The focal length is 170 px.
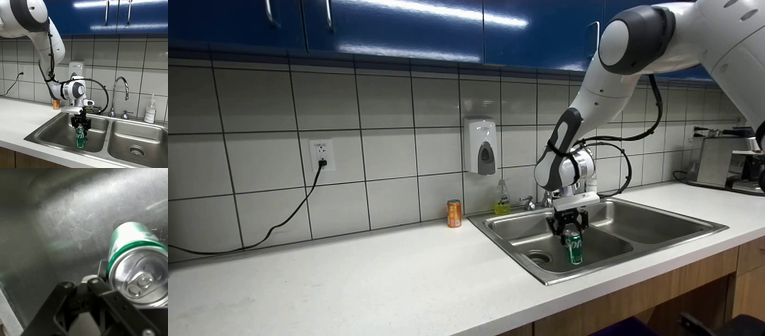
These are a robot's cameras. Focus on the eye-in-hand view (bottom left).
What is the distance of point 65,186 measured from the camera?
0.263 metres

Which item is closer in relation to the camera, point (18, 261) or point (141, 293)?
point (141, 293)

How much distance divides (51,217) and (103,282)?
0.192 metres

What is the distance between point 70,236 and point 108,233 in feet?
0.206

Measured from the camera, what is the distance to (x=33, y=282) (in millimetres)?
245

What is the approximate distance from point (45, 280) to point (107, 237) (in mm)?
116

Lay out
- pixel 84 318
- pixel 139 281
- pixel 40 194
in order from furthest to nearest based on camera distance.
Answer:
1. pixel 84 318
2. pixel 40 194
3. pixel 139 281

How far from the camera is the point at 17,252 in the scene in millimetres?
235

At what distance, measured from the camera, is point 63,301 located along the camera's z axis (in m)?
0.103

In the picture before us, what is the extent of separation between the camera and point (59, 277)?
30.7cm

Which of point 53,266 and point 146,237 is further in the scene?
point 53,266

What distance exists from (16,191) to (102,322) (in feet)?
0.695

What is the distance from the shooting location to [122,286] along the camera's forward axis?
0.138m

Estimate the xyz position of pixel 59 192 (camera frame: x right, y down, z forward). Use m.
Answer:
(-0.036, -0.090, 0.269)

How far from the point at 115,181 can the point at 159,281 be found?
0.542 feet

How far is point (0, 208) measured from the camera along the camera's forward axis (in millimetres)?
225

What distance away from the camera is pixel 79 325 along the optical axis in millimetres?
325

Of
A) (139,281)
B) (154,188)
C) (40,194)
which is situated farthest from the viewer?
(40,194)

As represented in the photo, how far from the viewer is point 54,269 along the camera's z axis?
0.991ft

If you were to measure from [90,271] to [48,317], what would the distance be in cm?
20.3

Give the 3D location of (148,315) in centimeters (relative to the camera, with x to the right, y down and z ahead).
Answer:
(3.4, 3.4, 8.7)

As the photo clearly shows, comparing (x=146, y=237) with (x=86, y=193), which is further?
(x=86, y=193)

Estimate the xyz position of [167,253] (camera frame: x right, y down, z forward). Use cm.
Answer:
(6.5, 0.2, 12.7)
